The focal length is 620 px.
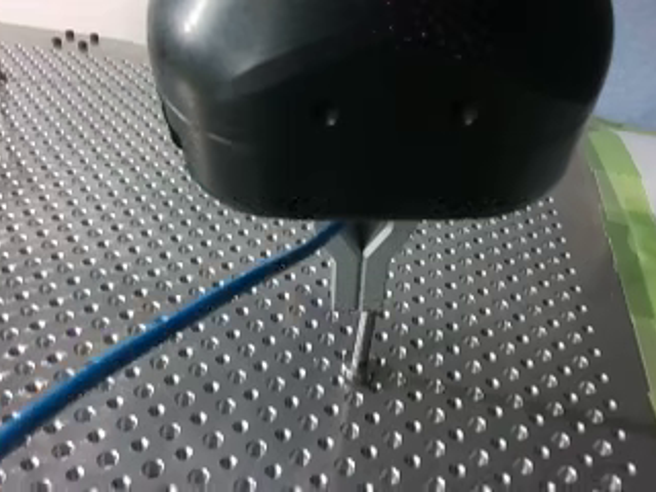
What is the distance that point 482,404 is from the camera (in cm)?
31.3

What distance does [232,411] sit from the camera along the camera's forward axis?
292 millimetres

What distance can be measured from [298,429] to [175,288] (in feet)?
0.404

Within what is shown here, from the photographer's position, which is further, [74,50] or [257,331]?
[74,50]

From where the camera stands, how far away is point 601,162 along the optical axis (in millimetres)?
581

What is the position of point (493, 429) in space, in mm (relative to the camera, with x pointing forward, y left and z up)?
(300, -79, -89)

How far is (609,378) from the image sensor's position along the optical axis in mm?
341

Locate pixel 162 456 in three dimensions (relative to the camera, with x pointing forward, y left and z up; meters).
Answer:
(0.266, 0.071, -0.091)

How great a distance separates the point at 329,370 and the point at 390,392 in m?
0.034

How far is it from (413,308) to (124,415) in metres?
0.174

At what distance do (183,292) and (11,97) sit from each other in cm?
32.5

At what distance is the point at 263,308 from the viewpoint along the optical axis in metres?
0.363

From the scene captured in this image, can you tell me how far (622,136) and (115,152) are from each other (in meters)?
0.497

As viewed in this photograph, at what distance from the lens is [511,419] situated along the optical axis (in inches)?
12.11

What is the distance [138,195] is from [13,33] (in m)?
0.387

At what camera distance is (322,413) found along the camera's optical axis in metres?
0.297

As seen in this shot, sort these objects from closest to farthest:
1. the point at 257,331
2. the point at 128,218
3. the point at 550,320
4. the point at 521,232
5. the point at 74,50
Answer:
1. the point at 257,331
2. the point at 550,320
3. the point at 128,218
4. the point at 521,232
5. the point at 74,50

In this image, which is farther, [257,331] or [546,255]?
[546,255]

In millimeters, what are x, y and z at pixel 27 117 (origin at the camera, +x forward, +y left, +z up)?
(529, 255, 109)

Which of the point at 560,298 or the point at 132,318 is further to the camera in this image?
the point at 560,298

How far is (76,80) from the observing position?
606mm

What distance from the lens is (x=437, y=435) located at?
0.293m

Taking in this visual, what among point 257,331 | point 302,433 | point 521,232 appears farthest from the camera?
point 521,232
